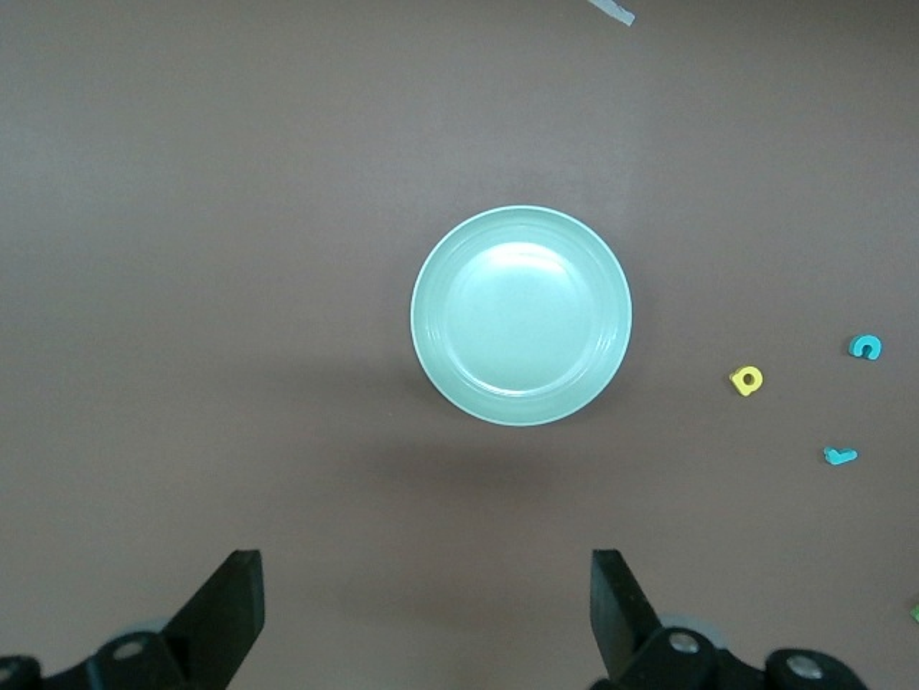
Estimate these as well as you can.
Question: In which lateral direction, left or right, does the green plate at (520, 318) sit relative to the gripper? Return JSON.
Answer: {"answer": "right"}

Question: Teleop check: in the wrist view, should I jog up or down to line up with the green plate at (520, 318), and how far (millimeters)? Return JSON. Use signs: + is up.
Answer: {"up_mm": 61}

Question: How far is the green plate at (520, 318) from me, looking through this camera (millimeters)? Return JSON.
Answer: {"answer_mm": 516}

